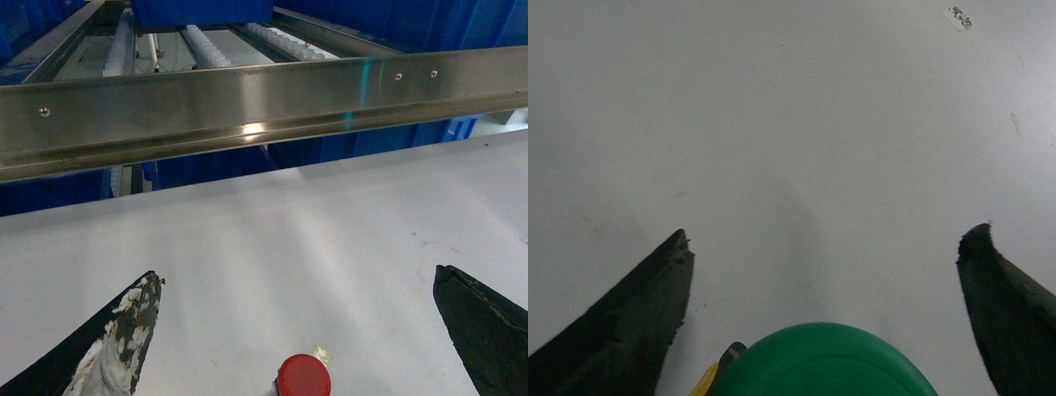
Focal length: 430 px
Measured along the approach axis, the fingertips are short of the small white label @ (958, 16) by 19.3 cm.
To point right at the small white label @ (958, 16), I need to shift 9.6 cm right and 0.7 cm up.
The separation between the fingertips and the green button @ (821, 362) measures 3.2 cm.
